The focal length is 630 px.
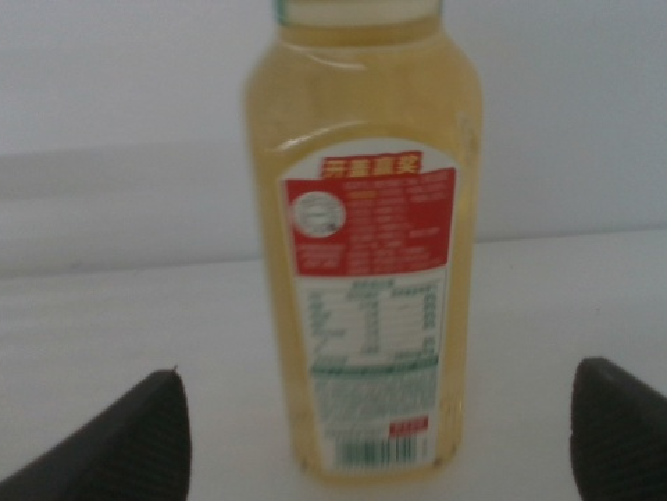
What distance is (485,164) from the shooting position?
31.7cm

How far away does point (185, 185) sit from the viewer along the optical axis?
32.9 cm

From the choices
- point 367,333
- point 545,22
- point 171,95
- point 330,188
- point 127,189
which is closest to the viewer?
point 330,188

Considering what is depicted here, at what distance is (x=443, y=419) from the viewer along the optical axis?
7.89 inches

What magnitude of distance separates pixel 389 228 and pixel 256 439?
123 millimetres

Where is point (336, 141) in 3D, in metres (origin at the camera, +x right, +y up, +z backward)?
(0.001, 0.025, -0.142)

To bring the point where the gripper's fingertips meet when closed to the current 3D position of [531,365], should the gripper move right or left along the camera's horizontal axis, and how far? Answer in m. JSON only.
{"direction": "right", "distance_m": 0.073}

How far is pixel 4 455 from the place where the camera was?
0.241 meters

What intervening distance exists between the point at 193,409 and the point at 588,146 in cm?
22.3

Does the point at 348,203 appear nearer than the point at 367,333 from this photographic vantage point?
Yes

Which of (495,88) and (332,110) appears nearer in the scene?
(332,110)

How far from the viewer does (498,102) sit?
29.7 centimetres

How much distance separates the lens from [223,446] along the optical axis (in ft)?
0.780

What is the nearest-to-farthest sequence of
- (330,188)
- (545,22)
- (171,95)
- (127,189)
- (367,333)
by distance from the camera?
(330,188), (367,333), (545,22), (171,95), (127,189)

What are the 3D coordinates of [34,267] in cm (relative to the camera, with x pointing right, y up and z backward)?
(-16.0, -0.9, -34.8)

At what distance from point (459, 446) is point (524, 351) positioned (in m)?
0.059

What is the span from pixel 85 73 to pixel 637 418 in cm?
27.8

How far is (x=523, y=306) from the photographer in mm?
289

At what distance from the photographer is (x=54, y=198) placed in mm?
334

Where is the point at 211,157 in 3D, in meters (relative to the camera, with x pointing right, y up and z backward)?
(-0.061, 0.046, -0.319)

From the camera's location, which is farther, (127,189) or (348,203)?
(127,189)

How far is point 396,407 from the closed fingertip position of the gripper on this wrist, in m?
0.073

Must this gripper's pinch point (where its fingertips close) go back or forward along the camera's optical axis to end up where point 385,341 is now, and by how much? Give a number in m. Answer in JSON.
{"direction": "forward", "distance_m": 0.054}

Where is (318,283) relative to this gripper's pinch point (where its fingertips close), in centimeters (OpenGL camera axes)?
(-1.3, 2.1, -4.3)

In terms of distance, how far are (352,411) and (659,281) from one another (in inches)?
7.42

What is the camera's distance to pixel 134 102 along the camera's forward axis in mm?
302

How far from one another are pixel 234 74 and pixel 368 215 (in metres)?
0.169
